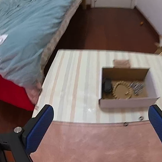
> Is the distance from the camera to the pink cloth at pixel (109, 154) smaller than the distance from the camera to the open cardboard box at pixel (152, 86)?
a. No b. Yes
b.
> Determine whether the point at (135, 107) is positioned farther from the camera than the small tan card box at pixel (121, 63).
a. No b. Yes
a.
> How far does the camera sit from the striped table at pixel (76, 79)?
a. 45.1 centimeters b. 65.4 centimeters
a.
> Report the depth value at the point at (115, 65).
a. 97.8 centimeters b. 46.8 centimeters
b.
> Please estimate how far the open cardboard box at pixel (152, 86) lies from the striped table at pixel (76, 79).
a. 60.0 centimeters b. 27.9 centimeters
b.
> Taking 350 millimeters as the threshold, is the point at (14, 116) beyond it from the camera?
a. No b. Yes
b.
